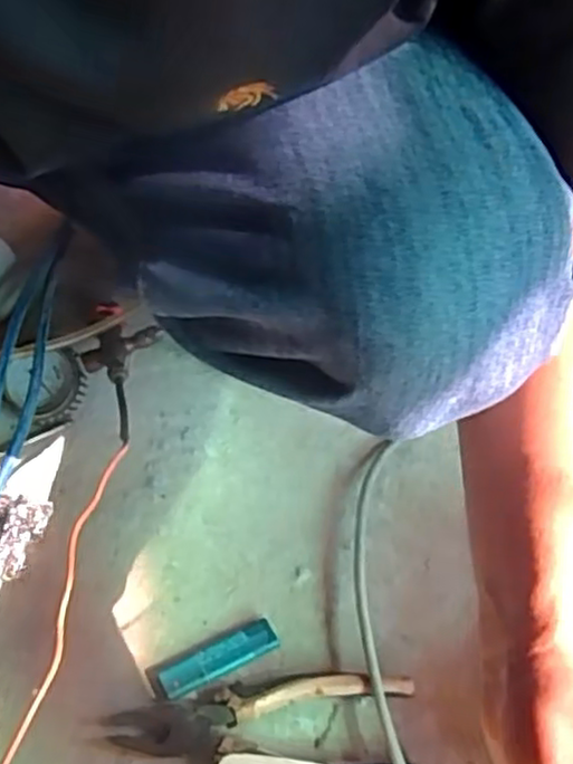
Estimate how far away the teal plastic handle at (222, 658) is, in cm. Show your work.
Edge pixels: (153, 689), (275, 631)
Real size ≈ 9.1 cm
Apparent size = √((275 − 153)² + (689 − 631)²) = 135 px
Focal length ≈ 780 px
Depth = focal length × real size / apparent size = 780 × 9.1 / 135 = 52.6 cm
